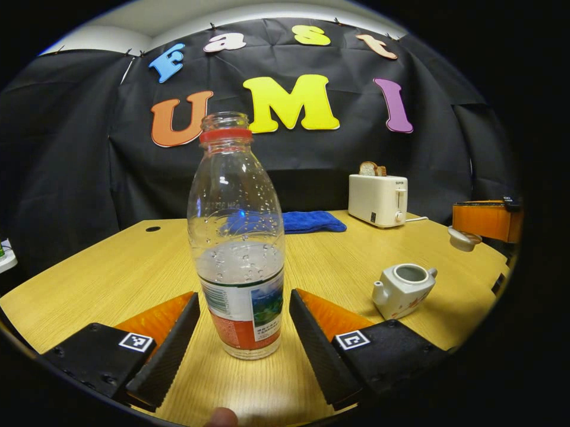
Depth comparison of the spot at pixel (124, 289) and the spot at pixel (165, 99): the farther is the spot at pixel (165, 99).
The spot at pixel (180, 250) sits 35.1 centimetres from the camera.
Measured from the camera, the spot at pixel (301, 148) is 62.1 centimetres away.
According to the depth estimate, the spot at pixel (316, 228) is 48.0 centimetres from the camera.
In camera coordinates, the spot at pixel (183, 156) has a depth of 59.0 centimetres.
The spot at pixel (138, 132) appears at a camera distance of 54.3 centimetres.
